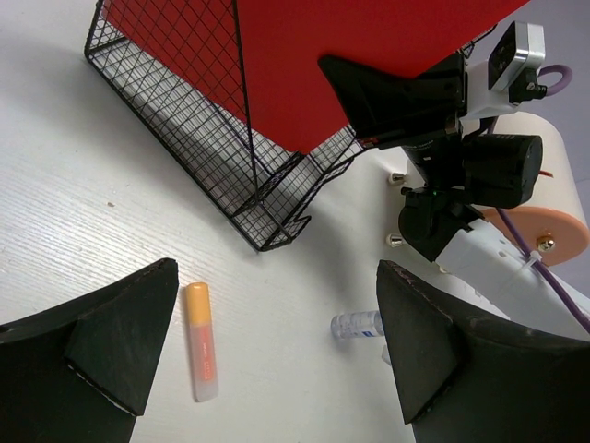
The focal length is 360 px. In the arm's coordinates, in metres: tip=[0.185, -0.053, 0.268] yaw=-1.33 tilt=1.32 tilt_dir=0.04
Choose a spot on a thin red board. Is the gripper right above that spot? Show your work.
Thin red board: at (400, 37)
Spot straight below the gripper: (113, 319)
Error right in the image ≈ 0.106 m
Error up in the image ≈ 0.192 m
Image right, in the arm's axes = (cos(yaw), sin(yaw)) = (cos(-1.33), sin(-1.33)) = (0.238, -0.971)
Image up, in the arm's axes = (-sin(yaw), cos(yaw)) = (0.971, 0.238)
Move = error right · image right + error up · image up = 0.106 · (0.238, -0.971) + 0.192 · (0.971, 0.238) = (0.212, -0.057) m
New position = tip + move = (0.185, -0.053) + (0.212, -0.057) = (0.397, -0.110) m
Length of the move = √(0.212² + (-0.057)²) = 0.220 m
Lined up (within 0.02 m)? 0.220 ≥ 0.02, so no
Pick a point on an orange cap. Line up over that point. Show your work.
Orange cap: at (197, 291)
Spot straight below the gripper: (113, 319)
Error right in the image ≈ 0.074 m
Error up in the image ≈ 0.033 m
Image right, in the arm's axes = (cos(yaw), sin(yaw)) = (cos(-1.33), sin(-1.33)) = (0.238, -0.971)
Image up, in the arm's axes = (-sin(yaw), cos(yaw)) = (0.971, 0.238)
Move = error right · image right + error up · image up = 0.074 · (0.238, -0.971) + 0.033 · (0.971, 0.238) = (0.050, -0.064) m
New position = tip + move = (0.185, -0.053) + (0.050, -0.064) = (0.235, -0.117) m
Length of the move = √(0.050² + (-0.064)²) = 0.081 m
Lined up to begin with (within 0.02 m)? 0.081 ≥ 0.02, so no
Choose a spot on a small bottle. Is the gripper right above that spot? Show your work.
Small bottle: at (365, 323)
Spot straight below the gripper: (113, 319)
Error right in the image ≈ 0.277 m
Error up in the image ≈ 0.009 m
Image right, in the arm's axes = (cos(yaw), sin(yaw)) = (cos(-1.33), sin(-1.33)) = (0.238, -0.971)
Image up, in the arm's axes = (-sin(yaw), cos(yaw)) = (0.971, 0.238)
Move = error right · image right + error up · image up = 0.277 · (0.238, -0.971) + 0.009 · (0.971, 0.238) = (0.075, -0.267) m
New position = tip + move = (0.185, -0.053) + (0.075, -0.267) = (0.260, -0.320) m
Length of the move = √(0.075² + (-0.267)²) = 0.277 m
Lined up (within 0.02 m)? 0.277 ≥ 0.02, so no
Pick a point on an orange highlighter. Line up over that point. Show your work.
Orange highlighter: at (206, 385)
Spot straight below the gripper: (113, 319)
Error right in the image ≈ 0.096 m
Error up in the image ≈ -0.060 m
Image right, in the arm's axes = (cos(yaw), sin(yaw)) = (cos(-1.33), sin(-1.33)) = (0.238, -0.971)
Image up, in the arm's axes = (-sin(yaw), cos(yaw)) = (0.971, 0.238)
Move = error right · image right + error up · image up = 0.096 · (0.238, -0.971) + (-0.060) · (0.971, 0.238) = (-0.035, -0.107) m
New position = tip + move = (0.185, -0.053) + (-0.035, -0.107) = (0.150, -0.160) m
Length of the move = √((-0.035)² + (-0.107)²) = 0.113 m
Lined up to begin with (within 0.02 m)? 0.113 ≥ 0.02, so no
